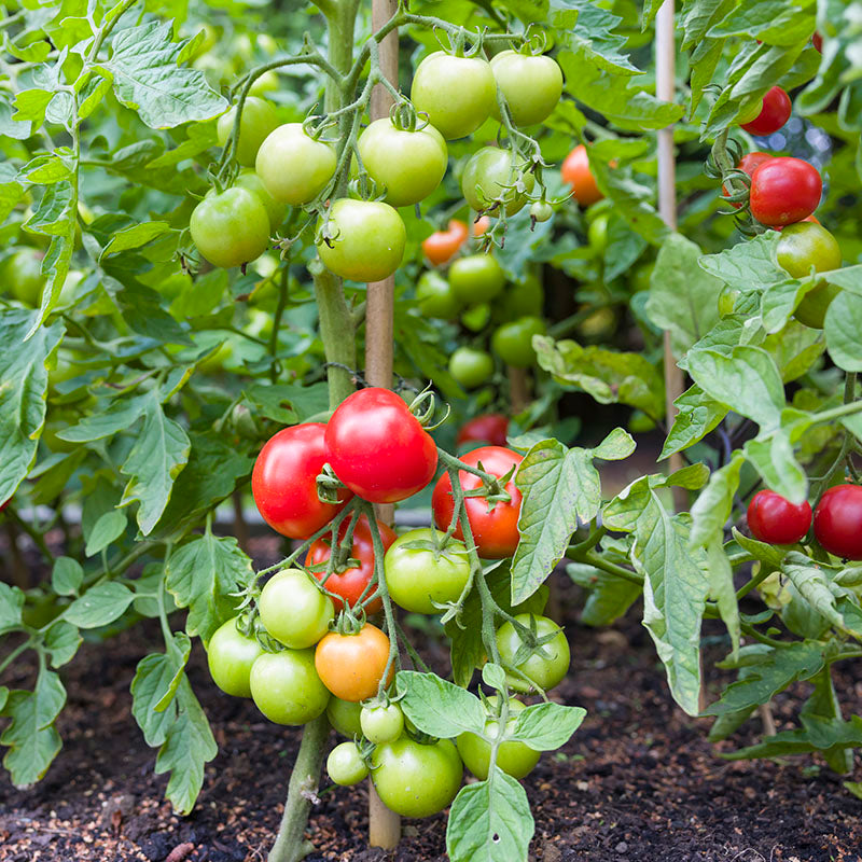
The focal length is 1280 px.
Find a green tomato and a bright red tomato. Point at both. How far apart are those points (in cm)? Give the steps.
Green tomato: pixel (403, 161), depth ≈ 69.7 cm
Bright red tomato: pixel (379, 446), depth ≈ 69.4 cm
Gap across the image ≈ 15.7 cm
Depth gap = 69.7 - 69.4 = 0.3 cm
Total distance = √(gap across the image² + depth gap²) = √(15.7² + 0.3²) = 15.7 cm
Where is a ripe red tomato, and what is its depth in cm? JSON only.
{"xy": [478, 509], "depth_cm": 73.6}
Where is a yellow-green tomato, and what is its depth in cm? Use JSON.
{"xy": [416, 776], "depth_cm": 70.5}
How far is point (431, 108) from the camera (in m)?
0.715
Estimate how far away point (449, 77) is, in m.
0.703
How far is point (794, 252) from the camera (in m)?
0.699
